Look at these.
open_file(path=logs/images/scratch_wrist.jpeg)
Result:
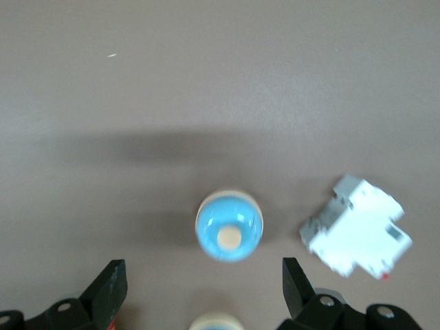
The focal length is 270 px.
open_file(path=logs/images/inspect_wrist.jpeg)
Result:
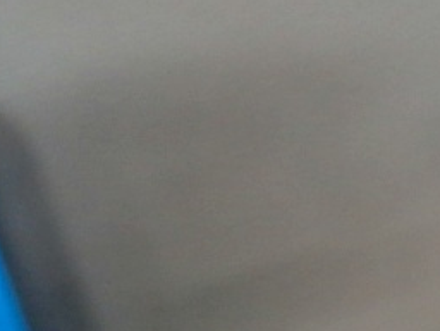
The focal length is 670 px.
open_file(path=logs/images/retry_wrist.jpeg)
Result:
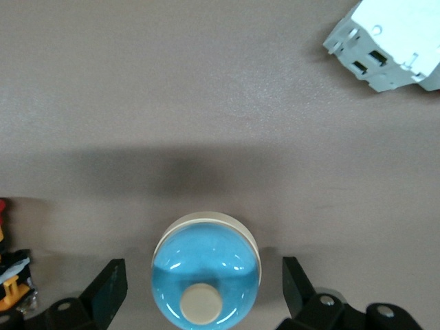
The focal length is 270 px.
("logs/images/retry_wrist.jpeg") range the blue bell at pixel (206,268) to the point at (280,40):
5 inches
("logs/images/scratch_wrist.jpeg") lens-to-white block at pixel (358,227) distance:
9 inches
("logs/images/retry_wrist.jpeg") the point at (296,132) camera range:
6 inches
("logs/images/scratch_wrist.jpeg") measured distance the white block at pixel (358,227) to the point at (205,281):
6 inches
